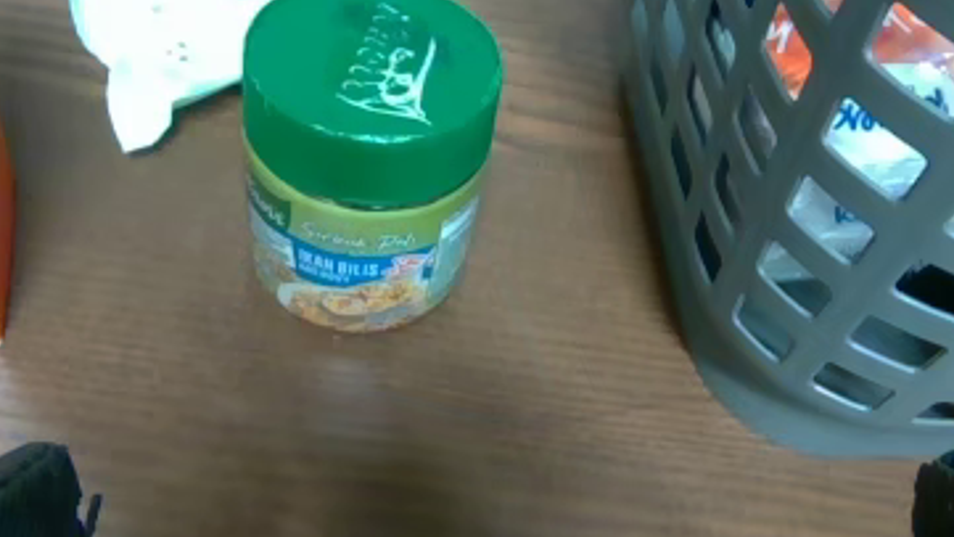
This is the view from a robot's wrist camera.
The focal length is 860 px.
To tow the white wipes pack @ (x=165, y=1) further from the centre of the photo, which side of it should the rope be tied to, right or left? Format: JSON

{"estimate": "left"}

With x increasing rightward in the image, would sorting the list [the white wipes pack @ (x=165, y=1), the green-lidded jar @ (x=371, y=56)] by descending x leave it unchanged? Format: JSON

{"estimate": "no"}

